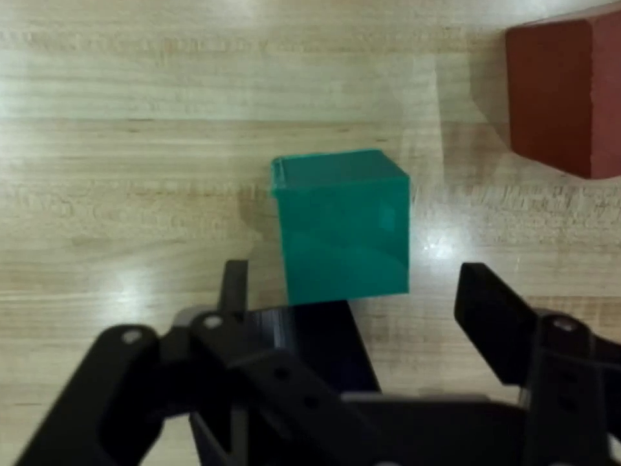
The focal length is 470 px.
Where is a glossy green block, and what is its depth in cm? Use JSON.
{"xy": [341, 191], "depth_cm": 15.6}
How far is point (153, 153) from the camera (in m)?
0.198
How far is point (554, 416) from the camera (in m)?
0.081
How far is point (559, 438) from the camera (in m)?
0.074
